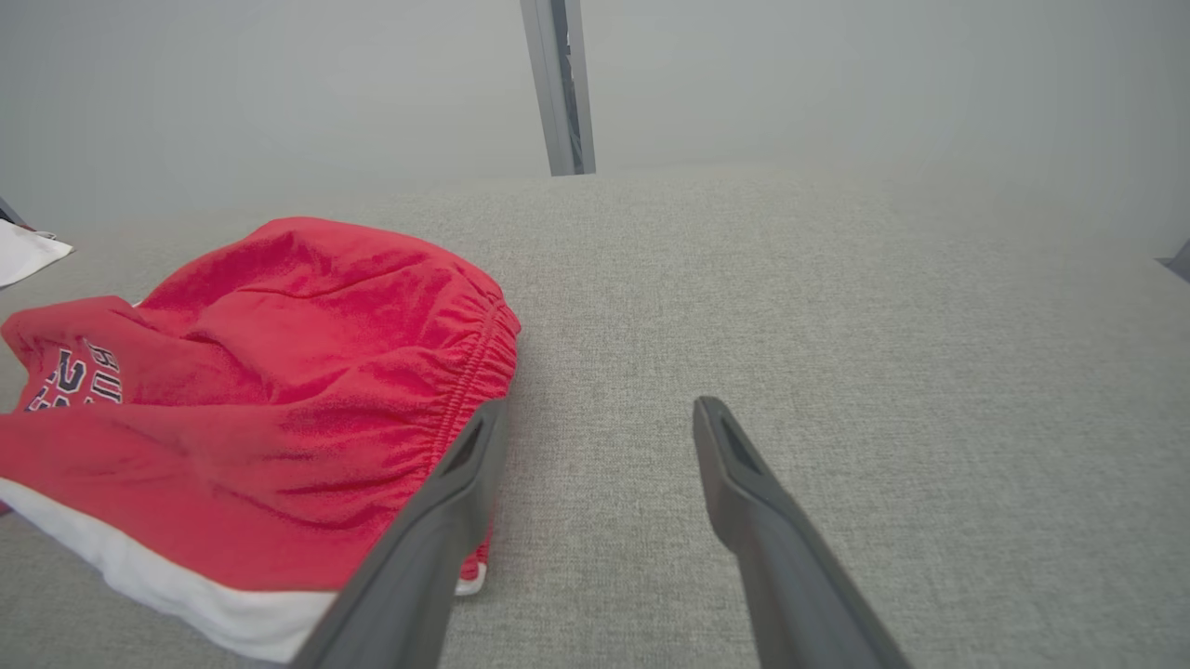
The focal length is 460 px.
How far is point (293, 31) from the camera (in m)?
0.57
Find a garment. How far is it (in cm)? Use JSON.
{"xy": [229, 430], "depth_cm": 12.8}
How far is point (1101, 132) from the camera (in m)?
0.58
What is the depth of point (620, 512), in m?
0.16
